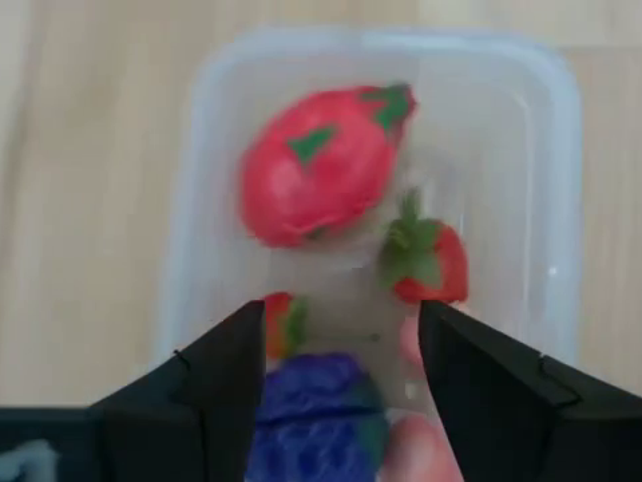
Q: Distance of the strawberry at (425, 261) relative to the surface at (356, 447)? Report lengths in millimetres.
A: 64 mm
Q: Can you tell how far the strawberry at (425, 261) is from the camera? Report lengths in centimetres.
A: 14.8 cm
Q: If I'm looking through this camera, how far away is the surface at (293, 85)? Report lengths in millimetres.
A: 195 mm
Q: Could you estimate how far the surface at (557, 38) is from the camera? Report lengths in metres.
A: 0.186 m
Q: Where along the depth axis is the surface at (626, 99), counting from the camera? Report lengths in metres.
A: 0.180 m
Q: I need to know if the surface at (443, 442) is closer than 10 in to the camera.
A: yes
